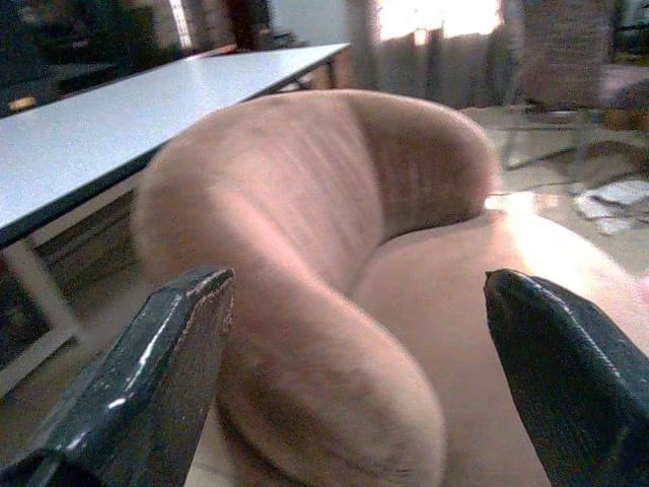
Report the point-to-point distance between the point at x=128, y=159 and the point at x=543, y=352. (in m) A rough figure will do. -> 0.65
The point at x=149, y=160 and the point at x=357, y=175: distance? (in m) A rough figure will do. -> 0.39
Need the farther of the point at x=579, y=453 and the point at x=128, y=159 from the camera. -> point at x=128, y=159
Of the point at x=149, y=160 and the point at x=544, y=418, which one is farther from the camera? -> point at x=149, y=160
